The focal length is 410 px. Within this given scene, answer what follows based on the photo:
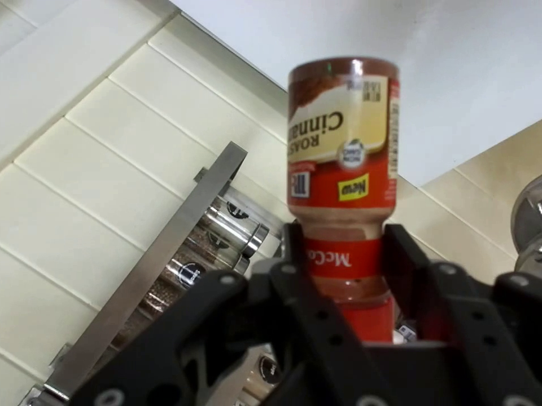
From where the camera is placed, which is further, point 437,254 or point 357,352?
point 437,254

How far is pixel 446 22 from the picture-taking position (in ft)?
1.35

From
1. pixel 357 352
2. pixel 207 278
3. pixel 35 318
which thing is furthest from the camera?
pixel 35 318

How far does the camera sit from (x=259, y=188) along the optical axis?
577 mm

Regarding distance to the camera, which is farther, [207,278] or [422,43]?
[422,43]

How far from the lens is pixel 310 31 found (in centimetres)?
50.5

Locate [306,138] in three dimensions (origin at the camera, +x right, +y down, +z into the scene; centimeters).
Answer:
(1.3, -2.3, 15.1)

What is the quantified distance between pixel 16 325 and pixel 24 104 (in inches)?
10.27

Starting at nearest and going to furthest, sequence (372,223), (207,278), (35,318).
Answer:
(207,278) < (372,223) < (35,318)

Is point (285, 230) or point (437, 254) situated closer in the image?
point (285, 230)

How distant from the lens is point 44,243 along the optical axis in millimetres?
460

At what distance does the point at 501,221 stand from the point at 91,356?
63.6 centimetres

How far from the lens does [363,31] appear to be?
1.528 feet

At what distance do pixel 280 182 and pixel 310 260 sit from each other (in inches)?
17.30

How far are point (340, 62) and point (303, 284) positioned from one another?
0.08m

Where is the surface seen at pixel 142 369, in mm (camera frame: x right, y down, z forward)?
(-27, 35, 85)

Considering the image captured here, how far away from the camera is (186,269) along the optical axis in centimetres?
44.9

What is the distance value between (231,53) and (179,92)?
0.379 feet

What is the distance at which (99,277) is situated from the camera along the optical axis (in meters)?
0.47

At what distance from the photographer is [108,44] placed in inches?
22.35

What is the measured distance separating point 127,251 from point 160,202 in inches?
2.90

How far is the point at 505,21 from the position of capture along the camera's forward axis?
0.39 metres

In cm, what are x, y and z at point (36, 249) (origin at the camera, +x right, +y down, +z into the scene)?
(-26.0, 5.2, 45.5)
